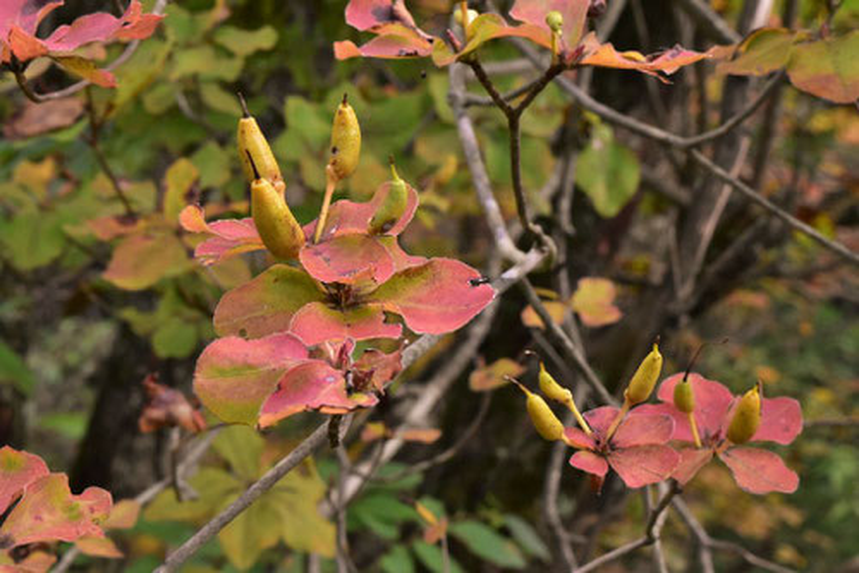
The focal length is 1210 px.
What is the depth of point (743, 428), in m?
0.332
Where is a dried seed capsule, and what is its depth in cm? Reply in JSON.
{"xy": [275, 220], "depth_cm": 29.1}
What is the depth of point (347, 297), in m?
0.304
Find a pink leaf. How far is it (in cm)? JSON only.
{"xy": [435, 295], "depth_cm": 30.1}
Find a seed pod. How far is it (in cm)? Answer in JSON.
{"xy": [256, 151], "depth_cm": 29.7}
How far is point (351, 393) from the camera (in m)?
0.282
